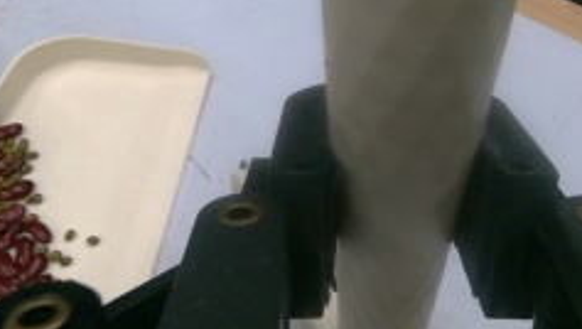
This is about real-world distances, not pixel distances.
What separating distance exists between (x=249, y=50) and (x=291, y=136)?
28.9cm

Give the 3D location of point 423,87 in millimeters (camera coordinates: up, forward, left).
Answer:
(10, 67, -17)

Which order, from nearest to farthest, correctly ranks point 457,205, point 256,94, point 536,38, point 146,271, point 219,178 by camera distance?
point 457,205, point 146,271, point 219,178, point 256,94, point 536,38

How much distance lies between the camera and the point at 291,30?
1.255ft

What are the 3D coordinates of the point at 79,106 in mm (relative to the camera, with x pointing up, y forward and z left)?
(34, 319, 121)

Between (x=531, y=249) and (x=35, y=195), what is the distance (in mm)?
250

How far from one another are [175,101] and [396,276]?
254 mm

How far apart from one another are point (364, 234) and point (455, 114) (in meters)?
0.028

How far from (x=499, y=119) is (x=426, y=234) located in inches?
0.92

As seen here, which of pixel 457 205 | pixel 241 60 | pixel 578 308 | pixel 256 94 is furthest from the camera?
pixel 241 60

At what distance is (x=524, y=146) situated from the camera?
8.0cm

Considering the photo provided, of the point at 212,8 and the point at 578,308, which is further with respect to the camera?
the point at 212,8

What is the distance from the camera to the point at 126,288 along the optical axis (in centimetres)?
24.5

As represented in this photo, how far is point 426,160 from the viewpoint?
7.6cm

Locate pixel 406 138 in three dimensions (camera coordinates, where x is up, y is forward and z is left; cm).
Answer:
(0.4, 7.3, -1.6)

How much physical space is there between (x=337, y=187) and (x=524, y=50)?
34.6cm

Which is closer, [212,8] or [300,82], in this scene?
[300,82]

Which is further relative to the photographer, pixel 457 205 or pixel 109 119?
pixel 109 119

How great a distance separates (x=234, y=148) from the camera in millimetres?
302

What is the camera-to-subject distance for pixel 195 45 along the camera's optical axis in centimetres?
36.6

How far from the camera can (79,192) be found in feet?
0.918

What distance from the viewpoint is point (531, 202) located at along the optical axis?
7.4cm

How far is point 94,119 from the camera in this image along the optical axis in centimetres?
31.4
